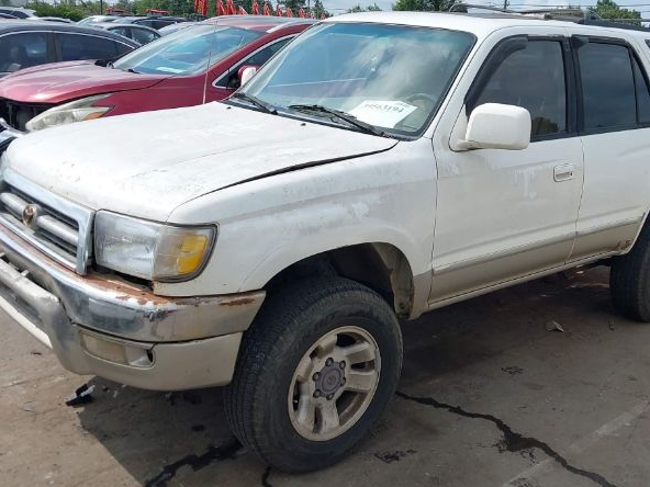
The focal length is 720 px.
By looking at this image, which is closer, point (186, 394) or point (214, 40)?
point (186, 394)

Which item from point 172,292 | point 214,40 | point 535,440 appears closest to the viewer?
point 172,292

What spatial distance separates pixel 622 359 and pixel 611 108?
1578mm

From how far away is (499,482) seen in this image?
317 cm

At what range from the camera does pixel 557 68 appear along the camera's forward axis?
13.1 ft

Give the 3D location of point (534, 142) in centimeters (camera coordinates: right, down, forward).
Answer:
(112, -54, 377)

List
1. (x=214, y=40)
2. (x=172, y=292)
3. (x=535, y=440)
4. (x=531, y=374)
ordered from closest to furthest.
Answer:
1. (x=172, y=292)
2. (x=535, y=440)
3. (x=531, y=374)
4. (x=214, y=40)

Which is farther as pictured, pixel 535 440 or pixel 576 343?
pixel 576 343

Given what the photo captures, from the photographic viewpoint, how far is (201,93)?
6767 mm

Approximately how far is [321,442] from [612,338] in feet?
8.36

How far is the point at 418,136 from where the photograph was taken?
333 cm

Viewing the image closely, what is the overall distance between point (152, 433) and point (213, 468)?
42 centimetres

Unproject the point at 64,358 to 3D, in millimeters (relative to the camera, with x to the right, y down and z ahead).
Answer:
(-1001, 441, 2867)

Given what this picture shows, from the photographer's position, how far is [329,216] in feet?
9.61

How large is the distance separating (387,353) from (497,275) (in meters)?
0.90

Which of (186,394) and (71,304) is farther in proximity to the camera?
(186,394)

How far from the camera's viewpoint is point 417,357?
4380 millimetres

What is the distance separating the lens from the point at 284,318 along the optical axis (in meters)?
2.90

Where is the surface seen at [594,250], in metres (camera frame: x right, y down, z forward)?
(1.67, 0.04, 4.36)

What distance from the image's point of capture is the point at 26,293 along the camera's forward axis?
298 cm

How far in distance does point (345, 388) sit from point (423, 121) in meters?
1.30

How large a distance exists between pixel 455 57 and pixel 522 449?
6.43ft

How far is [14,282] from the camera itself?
10.1 ft
